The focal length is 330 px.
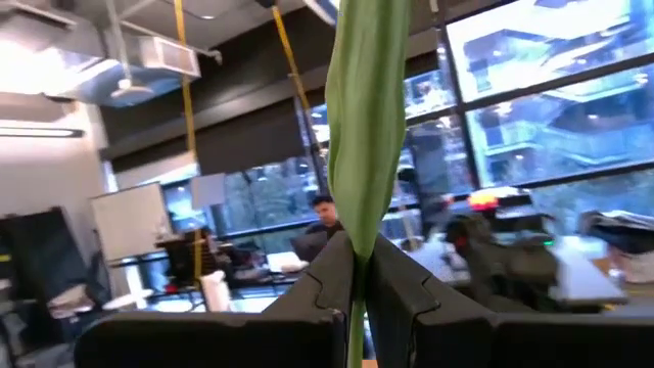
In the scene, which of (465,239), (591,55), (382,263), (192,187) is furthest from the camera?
(192,187)

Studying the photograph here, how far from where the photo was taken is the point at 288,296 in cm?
6.3

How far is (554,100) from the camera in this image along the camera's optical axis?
2878 mm

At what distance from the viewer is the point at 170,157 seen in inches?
163.13

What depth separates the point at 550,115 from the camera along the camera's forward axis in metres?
2.903

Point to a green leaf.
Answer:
(365, 112)

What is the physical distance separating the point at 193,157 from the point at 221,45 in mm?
1354

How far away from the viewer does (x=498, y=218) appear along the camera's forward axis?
2.164 metres

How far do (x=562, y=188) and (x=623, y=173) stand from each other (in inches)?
18.10

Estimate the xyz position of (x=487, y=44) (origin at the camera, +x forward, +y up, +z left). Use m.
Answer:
(2.987, 1.299, -1.438)

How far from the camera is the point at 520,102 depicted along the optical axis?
2.966 metres

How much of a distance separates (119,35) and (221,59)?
3.387 ft

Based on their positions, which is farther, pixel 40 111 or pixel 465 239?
pixel 40 111

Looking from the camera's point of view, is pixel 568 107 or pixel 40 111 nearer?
pixel 568 107

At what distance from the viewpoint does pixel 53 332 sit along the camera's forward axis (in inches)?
138.94

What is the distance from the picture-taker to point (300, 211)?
3.678m

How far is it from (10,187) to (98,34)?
209.2 cm

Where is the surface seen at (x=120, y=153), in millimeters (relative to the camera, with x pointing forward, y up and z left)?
(4359, 445, 2784)
